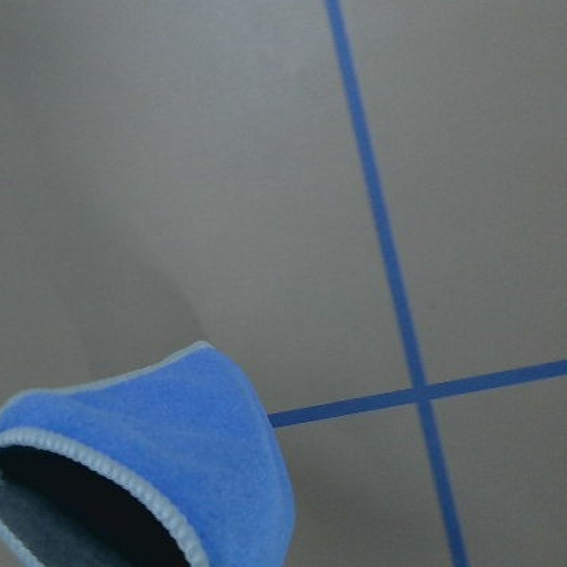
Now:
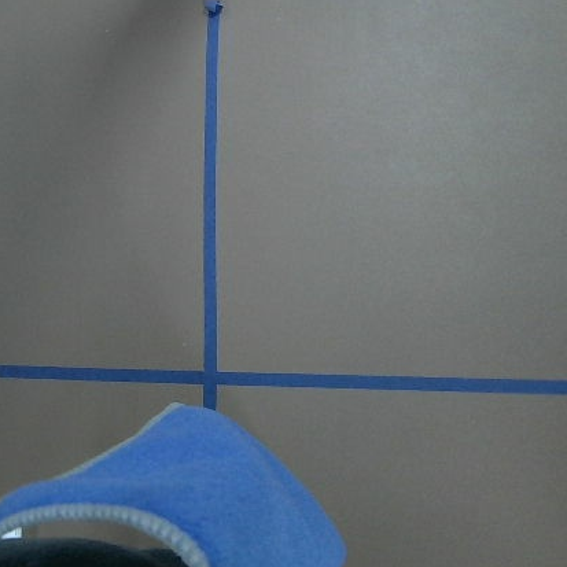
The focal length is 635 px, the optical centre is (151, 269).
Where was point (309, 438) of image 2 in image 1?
out of view
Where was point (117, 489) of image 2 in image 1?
moved
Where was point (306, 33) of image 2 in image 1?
out of view
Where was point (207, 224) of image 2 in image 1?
out of view
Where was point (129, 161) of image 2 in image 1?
out of view
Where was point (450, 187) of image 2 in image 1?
[82, 235]
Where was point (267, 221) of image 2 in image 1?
out of view
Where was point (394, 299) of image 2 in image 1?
[43, 370]
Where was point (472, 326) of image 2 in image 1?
hidden
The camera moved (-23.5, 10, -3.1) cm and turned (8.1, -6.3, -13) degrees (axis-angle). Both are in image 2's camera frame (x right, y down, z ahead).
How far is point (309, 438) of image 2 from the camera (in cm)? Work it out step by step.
Match in image 1: out of view, so can't triangulate
Depth ≈ 47.0 cm
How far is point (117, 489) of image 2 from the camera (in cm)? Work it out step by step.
Match in image 1: it moved, so can't triangulate
Depth ≈ 20.0 cm
